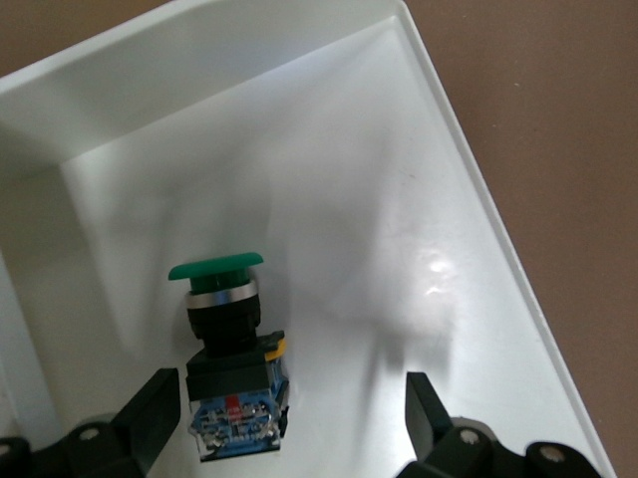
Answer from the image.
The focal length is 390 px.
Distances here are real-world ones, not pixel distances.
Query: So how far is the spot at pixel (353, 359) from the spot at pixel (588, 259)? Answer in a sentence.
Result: The distance from the spot at pixel (353, 359) to the spot at pixel (588, 259) is 17.0 cm.
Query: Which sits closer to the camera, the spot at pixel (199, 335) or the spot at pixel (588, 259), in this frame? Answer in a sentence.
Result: Checking the spot at pixel (199, 335) against the spot at pixel (588, 259), the one with less depth is the spot at pixel (199, 335).
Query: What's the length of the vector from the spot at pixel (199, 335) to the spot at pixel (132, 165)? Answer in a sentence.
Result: The segment joining the spot at pixel (199, 335) and the spot at pixel (132, 165) has a length of 9.1 cm.
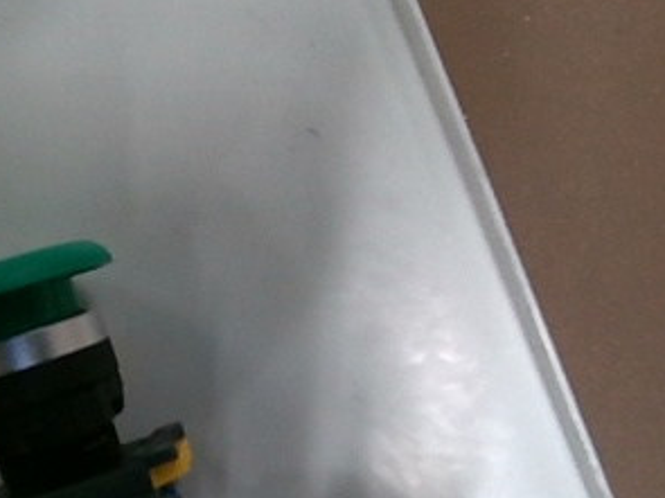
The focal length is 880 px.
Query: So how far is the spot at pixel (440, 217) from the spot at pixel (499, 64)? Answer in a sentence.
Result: The distance from the spot at pixel (440, 217) to the spot at pixel (499, 64) is 9.6 cm.
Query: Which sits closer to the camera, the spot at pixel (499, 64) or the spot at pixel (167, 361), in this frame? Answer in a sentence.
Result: Checking the spot at pixel (499, 64) against the spot at pixel (167, 361), the one with less depth is the spot at pixel (167, 361).
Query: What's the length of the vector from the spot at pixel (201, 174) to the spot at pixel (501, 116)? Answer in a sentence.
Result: The segment joining the spot at pixel (201, 174) and the spot at pixel (501, 116) has a length of 11.2 cm.
